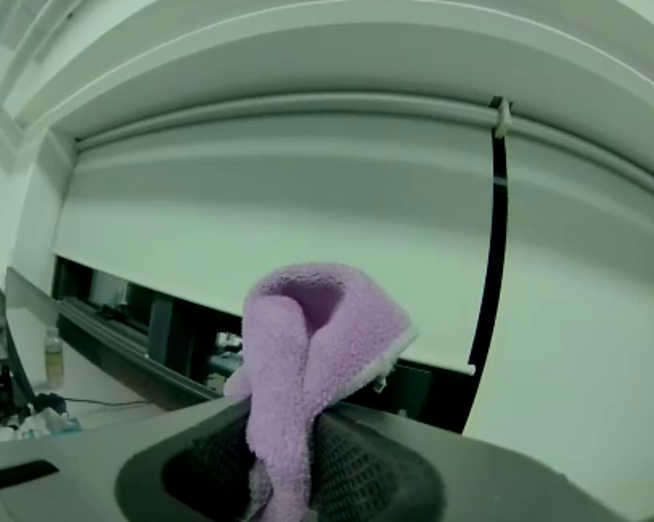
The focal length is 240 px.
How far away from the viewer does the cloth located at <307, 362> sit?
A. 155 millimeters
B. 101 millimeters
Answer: B.
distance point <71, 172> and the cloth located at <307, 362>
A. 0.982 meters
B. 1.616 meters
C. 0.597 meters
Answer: B.
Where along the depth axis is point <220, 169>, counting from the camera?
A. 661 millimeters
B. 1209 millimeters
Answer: A.
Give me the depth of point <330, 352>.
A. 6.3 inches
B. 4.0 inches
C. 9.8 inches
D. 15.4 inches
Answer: B.
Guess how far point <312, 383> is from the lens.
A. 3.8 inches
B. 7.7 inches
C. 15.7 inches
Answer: A.
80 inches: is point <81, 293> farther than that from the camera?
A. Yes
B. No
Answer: B.
